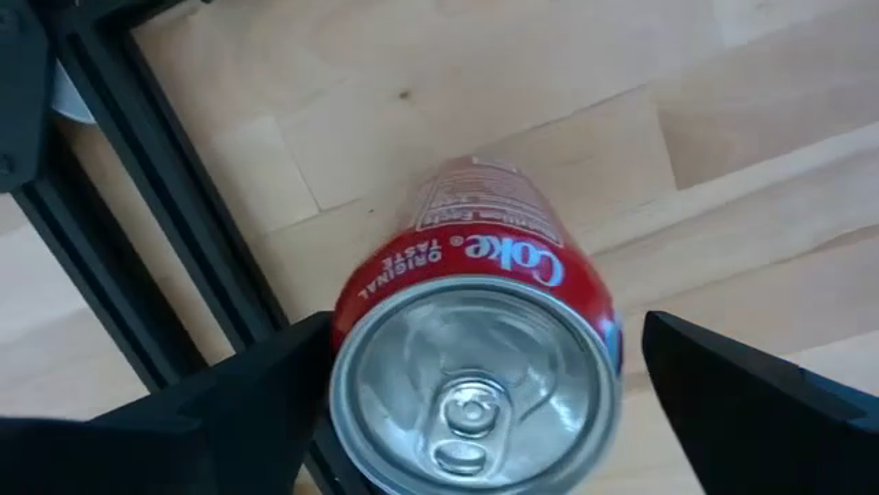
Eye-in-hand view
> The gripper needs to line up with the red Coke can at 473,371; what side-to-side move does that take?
4 mm left.
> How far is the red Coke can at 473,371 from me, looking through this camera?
Approx. 83 mm.
